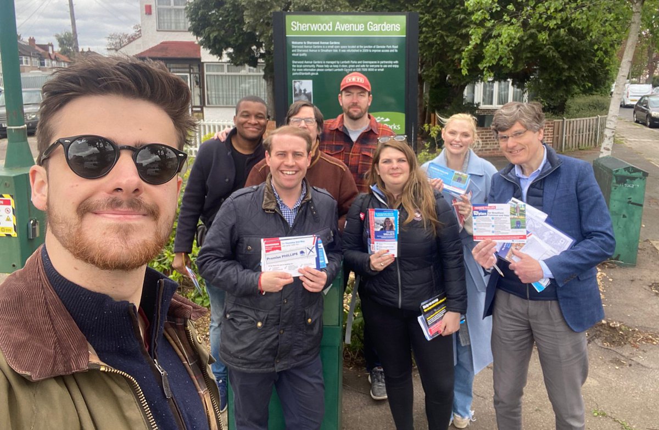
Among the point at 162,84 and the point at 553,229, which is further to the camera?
the point at 553,229

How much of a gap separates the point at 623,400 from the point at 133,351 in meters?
3.92

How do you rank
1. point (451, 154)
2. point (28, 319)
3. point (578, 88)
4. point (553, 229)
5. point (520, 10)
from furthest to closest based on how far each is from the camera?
point (578, 88) → point (520, 10) → point (451, 154) → point (553, 229) → point (28, 319)

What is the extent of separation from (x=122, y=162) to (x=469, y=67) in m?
16.0

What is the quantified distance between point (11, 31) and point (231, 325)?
2.44 m

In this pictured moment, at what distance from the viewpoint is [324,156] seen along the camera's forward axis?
353 cm

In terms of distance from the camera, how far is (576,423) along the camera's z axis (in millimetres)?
2908

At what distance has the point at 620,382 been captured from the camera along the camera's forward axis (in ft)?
13.6

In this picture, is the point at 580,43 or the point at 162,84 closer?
the point at 162,84

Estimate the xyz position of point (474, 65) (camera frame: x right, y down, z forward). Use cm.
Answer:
(445, -460, 1589)

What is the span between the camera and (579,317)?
9.21ft

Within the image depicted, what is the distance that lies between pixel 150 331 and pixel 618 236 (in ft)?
21.4

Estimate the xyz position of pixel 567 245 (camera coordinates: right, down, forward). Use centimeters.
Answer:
(127, 16, 276)

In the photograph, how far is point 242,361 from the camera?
9.11 feet

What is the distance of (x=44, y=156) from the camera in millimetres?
1250

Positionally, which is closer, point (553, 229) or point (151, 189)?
point (151, 189)

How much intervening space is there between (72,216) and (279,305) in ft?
5.51

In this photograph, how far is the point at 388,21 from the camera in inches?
193

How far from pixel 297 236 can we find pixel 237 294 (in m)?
0.44

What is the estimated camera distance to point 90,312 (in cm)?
124

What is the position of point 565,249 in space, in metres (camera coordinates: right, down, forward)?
(1.26, 0.18, 2.76)

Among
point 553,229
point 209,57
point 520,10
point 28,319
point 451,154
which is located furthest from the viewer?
point 209,57

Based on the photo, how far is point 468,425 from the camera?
12.0 feet
